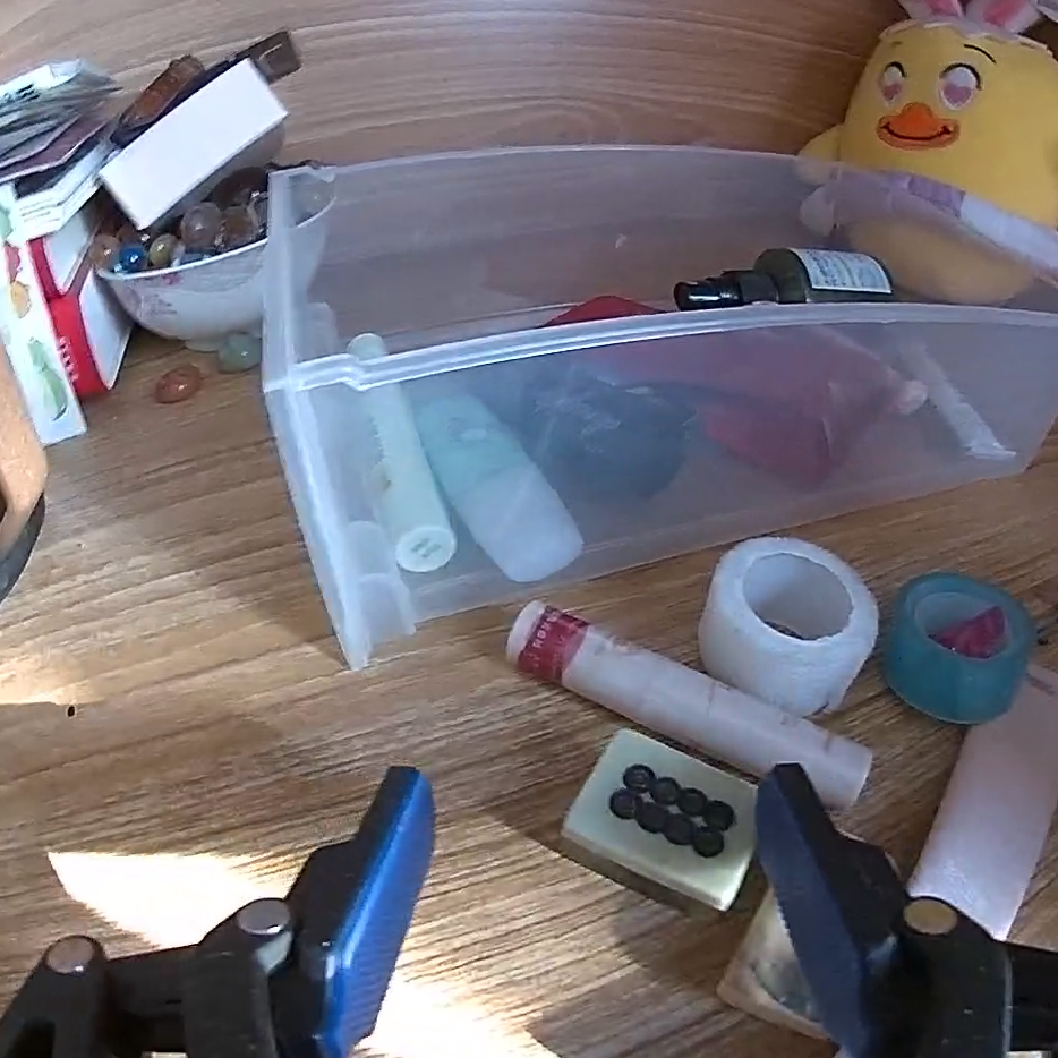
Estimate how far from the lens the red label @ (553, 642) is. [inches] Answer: 5.9 inches
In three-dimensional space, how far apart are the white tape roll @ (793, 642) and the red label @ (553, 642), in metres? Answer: 0.051 metres
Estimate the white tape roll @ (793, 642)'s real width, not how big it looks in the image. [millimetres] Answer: 38 millimetres
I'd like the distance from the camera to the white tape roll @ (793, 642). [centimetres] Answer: 14.0 centimetres
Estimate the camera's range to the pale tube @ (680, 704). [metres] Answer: 0.143 metres
